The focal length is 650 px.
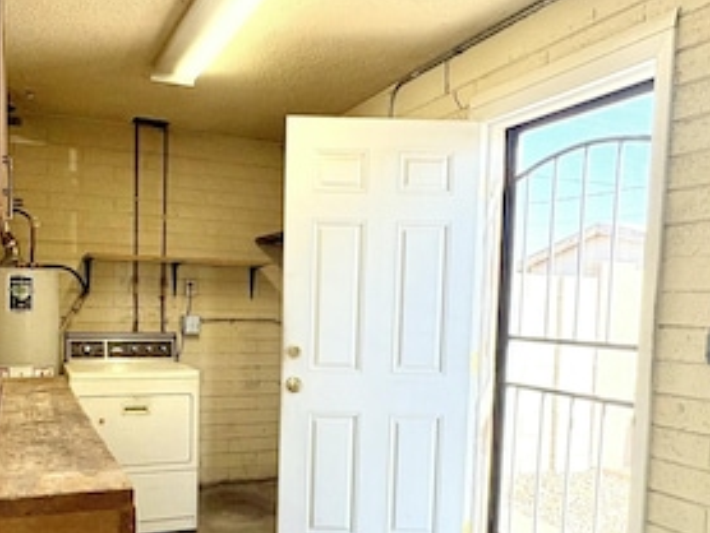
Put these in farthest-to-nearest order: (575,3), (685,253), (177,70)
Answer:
(177,70) > (575,3) > (685,253)

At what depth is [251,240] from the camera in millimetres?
4416

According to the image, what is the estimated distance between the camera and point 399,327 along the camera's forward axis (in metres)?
2.73

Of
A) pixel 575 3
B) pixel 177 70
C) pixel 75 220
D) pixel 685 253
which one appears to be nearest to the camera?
pixel 685 253

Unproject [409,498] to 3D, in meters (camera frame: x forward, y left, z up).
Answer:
(2.68, -0.22, -1.00)

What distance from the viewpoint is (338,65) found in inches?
125

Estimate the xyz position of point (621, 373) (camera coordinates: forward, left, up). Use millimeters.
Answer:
(2651, -1026, -446)

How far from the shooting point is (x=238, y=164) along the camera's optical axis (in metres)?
4.41

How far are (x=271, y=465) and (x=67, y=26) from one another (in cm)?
300

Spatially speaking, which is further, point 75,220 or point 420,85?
point 75,220

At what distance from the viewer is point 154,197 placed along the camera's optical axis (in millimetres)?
4112

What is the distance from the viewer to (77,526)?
3.23 feet

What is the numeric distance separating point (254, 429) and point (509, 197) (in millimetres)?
2442

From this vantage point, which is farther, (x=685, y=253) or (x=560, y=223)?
(x=560, y=223)

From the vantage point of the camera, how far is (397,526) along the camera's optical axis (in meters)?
2.66

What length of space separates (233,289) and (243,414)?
0.87 m

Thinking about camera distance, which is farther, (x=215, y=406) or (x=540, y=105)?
(x=215, y=406)

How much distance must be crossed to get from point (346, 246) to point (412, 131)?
54cm

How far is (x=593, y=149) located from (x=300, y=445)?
1.65m

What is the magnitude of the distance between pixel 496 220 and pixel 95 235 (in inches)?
97.3

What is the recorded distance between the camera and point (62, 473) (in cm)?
109

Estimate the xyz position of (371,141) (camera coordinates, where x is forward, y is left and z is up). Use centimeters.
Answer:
(276, -4, 49)

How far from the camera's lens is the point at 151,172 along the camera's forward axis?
412 centimetres
